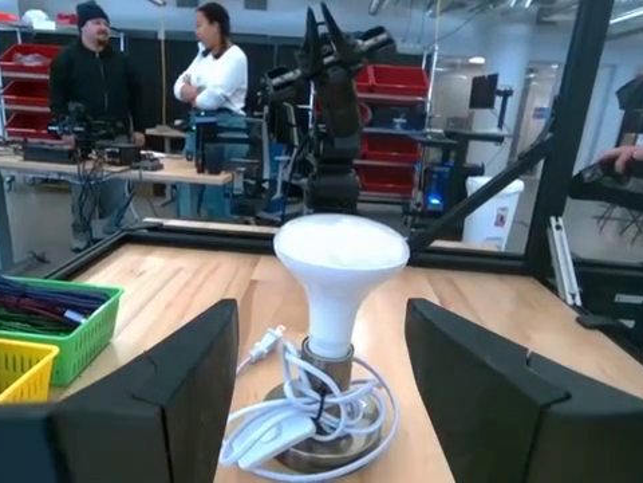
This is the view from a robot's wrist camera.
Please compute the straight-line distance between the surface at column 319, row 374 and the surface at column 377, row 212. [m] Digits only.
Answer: 4.08
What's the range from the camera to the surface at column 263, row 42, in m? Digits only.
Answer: 4.33
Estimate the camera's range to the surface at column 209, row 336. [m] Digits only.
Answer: 0.08
